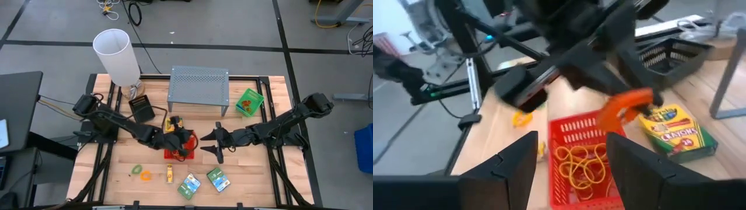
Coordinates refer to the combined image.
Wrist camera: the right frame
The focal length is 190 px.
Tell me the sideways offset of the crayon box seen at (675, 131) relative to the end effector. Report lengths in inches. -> Right 6.8in
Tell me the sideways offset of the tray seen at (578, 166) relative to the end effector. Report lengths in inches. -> Right 0.9in
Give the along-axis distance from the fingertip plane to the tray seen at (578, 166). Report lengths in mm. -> 147mm
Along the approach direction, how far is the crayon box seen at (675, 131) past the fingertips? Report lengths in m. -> 0.165m
